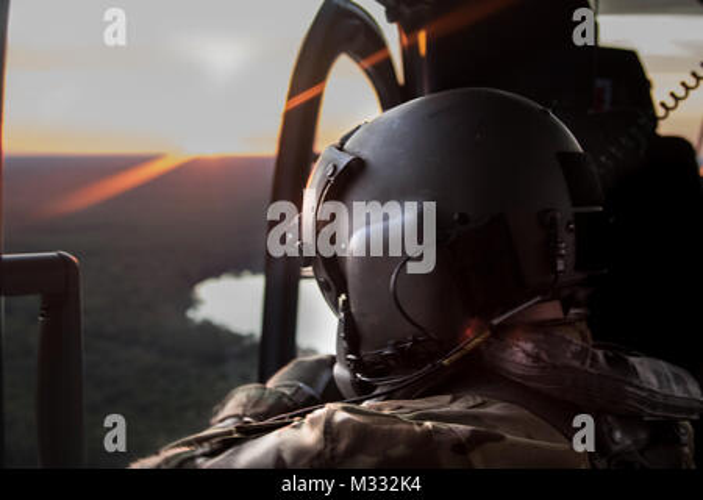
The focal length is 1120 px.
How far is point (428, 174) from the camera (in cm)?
97.9
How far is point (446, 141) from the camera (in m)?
0.988
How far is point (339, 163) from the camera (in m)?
1.020
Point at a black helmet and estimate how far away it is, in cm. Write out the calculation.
Position in the image: (477, 227)
Edges: (336, 377), (552, 114)
Size in the image = sqrt((552 - 336)^2 + (377 - 114)^2) = 340 px
True size ≈ 30.0 cm
Distance from the camera = focal length * true size / size in the image = 1120 * 30.0 / 340 = 98.8 cm
